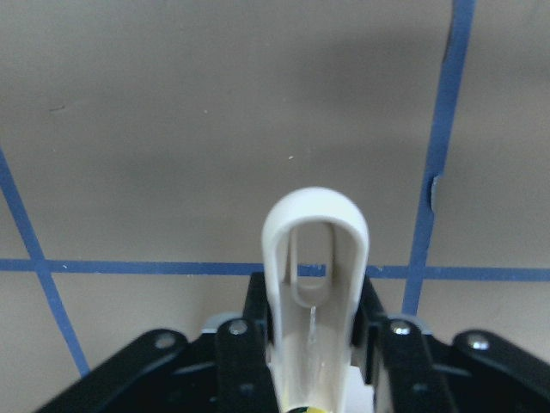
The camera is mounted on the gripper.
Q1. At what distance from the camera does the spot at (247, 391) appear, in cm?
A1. 8.2 cm

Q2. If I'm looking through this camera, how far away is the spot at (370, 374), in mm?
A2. 122 mm

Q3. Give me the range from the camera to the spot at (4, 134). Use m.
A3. 0.225 m

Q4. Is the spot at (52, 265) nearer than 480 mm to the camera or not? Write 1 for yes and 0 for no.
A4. 1

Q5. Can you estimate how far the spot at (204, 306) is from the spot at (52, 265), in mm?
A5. 106 mm

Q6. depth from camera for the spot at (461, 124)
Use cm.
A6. 20.6 cm

